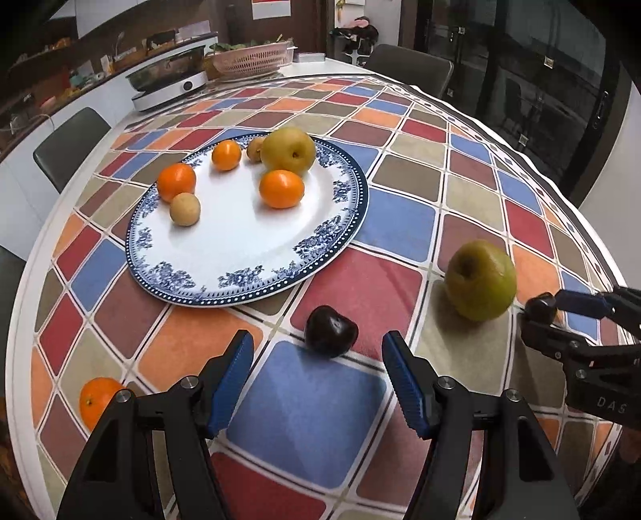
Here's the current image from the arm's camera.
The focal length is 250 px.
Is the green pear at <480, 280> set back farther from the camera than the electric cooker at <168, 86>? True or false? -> false
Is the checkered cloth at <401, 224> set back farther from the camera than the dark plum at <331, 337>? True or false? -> true
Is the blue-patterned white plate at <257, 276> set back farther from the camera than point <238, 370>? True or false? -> true
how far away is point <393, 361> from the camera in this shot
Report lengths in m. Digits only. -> 0.10
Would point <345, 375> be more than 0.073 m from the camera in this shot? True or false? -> true
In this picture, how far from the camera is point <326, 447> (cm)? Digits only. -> 10
